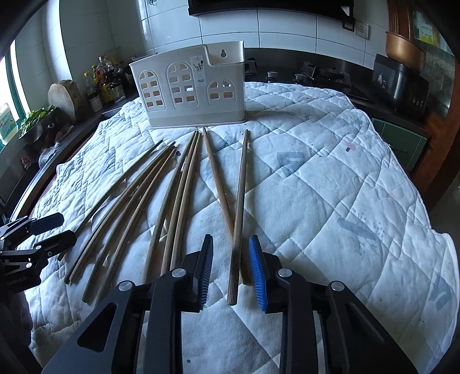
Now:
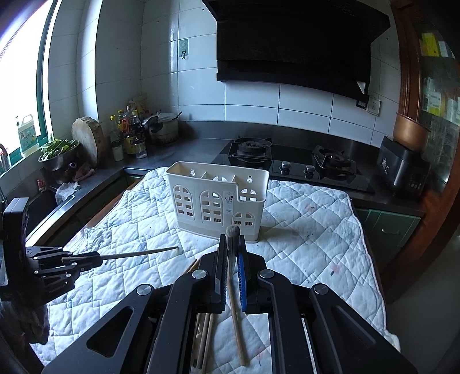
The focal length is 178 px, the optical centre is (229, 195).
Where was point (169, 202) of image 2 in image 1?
[143, 115]
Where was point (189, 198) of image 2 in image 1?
[156, 82]
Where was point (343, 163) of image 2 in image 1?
[336, 74]
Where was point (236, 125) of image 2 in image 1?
hidden
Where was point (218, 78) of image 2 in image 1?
[190, 13]
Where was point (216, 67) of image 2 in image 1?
[187, 4]
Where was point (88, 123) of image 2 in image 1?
[62, 83]
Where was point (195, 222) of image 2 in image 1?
[166, 111]
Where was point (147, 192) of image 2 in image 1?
[122, 115]
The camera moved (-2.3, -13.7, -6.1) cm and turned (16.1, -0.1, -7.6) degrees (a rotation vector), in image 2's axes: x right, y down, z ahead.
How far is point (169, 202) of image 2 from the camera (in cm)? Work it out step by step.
In image 1: (143, 115)
Lens distortion: too large to triangulate
Estimated depth ≈ 48.5 cm
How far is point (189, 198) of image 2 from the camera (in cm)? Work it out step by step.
In image 1: (156, 82)
Lens distortion: too large to triangulate
Estimated depth ≈ 33.9 cm
